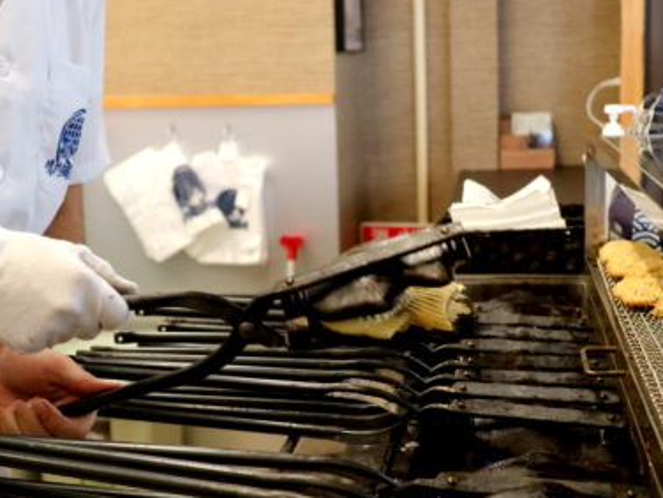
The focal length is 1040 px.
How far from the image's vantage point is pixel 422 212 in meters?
4.06

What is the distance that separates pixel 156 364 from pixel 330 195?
2.11 m

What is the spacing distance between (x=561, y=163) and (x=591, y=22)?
1.75 feet

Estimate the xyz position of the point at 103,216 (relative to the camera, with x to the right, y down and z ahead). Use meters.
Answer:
(-0.76, -0.11, 3.50)

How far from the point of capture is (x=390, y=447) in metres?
1.09

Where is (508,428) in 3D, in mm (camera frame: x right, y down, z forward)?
(200, 202, 1165)

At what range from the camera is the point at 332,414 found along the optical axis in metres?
1.13

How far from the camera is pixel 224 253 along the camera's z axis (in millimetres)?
3345

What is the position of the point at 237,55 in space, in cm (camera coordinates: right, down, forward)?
(-30, -61, 336)

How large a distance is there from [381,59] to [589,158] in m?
2.22

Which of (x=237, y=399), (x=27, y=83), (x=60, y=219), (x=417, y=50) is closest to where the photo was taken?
(x=237, y=399)

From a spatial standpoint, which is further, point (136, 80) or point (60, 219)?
point (136, 80)

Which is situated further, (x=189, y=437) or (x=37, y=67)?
(x=189, y=437)

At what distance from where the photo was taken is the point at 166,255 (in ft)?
11.0

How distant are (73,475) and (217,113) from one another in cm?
256

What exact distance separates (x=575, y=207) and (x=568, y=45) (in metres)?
1.78

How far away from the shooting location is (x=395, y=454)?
107cm

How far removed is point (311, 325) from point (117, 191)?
2.24 metres

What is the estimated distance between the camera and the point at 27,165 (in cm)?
150

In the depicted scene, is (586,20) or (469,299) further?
(586,20)

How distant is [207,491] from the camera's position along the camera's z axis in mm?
887

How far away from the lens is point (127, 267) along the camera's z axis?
138 inches

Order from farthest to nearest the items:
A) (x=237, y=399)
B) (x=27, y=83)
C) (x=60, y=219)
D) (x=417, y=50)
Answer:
1. (x=417, y=50)
2. (x=60, y=219)
3. (x=27, y=83)
4. (x=237, y=399)
